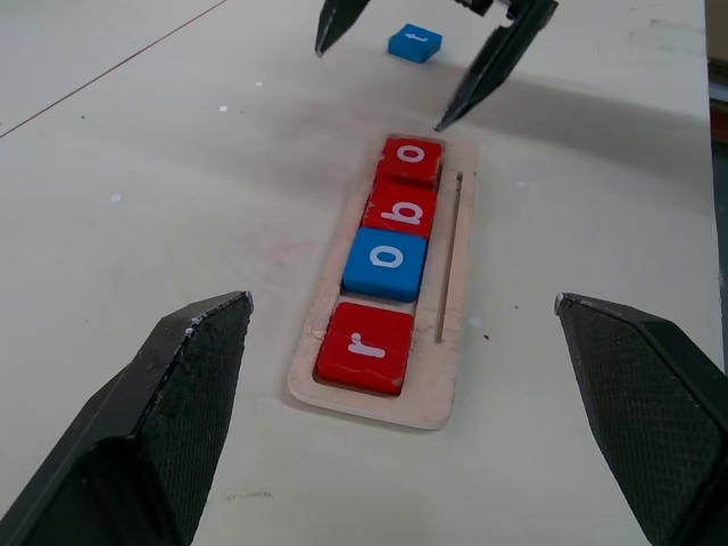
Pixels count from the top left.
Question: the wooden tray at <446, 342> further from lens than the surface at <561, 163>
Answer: No

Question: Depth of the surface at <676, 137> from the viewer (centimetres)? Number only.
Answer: 26.8

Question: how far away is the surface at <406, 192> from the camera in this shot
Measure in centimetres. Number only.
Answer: 21.8

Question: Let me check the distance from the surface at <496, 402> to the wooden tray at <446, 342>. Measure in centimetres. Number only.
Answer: 2.7

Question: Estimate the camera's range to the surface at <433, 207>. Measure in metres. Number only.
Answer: 0.212

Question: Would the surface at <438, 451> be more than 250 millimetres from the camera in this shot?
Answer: No

